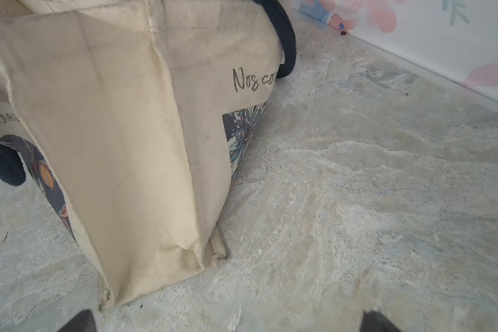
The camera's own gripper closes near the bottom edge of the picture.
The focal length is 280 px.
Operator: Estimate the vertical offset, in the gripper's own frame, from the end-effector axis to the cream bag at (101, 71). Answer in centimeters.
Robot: 5.7 up
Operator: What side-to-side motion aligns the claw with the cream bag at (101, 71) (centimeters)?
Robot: 10.2 left
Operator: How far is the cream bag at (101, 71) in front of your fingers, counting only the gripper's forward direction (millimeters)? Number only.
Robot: 148
